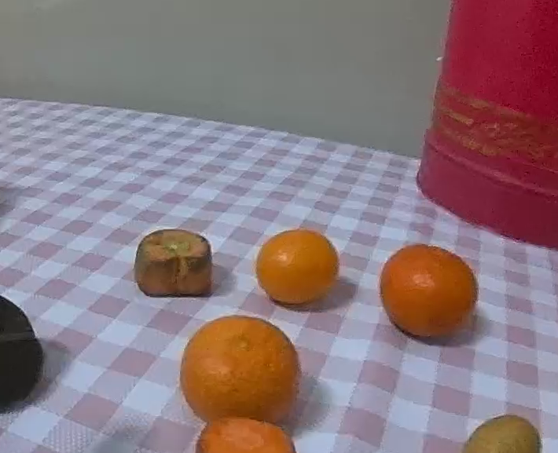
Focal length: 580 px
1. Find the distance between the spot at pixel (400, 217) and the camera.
35.6 centimetres.
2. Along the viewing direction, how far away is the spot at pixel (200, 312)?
24.5 centimetres.
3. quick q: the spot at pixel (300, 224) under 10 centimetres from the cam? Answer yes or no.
No.
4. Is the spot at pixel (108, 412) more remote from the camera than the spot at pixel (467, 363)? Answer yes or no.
No.
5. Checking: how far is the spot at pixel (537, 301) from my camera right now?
28.1 centimetres.
